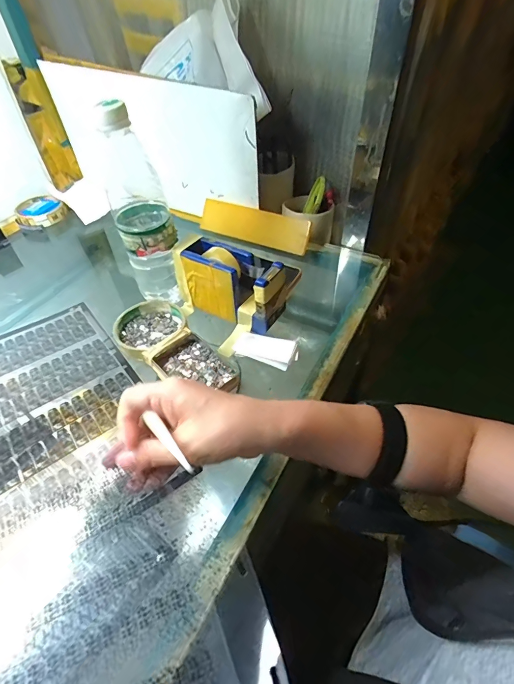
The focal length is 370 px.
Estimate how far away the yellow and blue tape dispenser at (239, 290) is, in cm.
43.2
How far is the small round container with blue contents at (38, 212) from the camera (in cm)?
65.3
